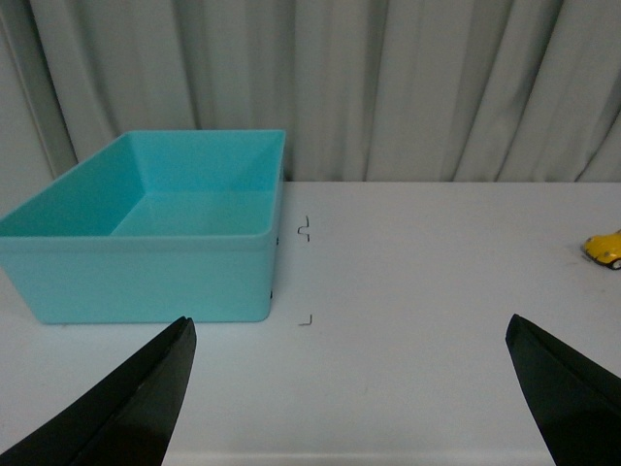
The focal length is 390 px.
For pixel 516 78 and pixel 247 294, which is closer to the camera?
pixel 247 294

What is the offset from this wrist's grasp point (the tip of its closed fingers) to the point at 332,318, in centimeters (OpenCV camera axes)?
(1.5, 6.4, 31.0)

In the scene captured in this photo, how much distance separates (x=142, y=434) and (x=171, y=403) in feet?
0.041

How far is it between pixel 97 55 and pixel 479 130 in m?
0.574

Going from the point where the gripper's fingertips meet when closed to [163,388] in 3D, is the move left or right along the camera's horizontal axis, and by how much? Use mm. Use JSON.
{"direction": "left", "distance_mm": 40}

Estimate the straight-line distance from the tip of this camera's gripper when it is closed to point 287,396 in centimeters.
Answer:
25.8

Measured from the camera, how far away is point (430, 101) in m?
0.575

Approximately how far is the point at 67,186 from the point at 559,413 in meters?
0.497

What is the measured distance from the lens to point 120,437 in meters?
0.068

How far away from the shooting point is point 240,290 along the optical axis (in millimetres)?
354

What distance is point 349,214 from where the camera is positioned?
0.598 metres

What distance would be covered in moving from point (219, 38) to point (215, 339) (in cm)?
40.2

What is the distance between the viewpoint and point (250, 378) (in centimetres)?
34.5

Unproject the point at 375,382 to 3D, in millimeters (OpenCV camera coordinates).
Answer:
(58, 128, 342)

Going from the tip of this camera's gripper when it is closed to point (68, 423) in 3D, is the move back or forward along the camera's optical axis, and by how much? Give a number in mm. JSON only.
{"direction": "back", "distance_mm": 36}

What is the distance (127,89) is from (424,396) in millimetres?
558

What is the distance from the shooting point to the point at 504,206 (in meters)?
0.636

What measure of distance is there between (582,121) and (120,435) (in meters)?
0.719

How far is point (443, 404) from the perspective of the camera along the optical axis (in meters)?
0.326

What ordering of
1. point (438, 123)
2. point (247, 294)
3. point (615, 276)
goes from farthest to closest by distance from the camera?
point (438, 123)
point (615, 276)
point (247, 294)

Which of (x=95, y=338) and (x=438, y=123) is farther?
(x=438, y=123)

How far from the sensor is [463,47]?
53.4 cm

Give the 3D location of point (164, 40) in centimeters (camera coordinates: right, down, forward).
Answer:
(-19.9, -27.1, 52.5)

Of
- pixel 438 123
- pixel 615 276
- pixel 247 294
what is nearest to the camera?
pixel 247 294

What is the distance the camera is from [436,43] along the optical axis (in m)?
0.528

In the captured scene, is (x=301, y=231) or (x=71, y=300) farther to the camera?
(x=301, y=231)

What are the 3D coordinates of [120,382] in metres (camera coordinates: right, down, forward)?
(-0.036, 0.028, 0.074)
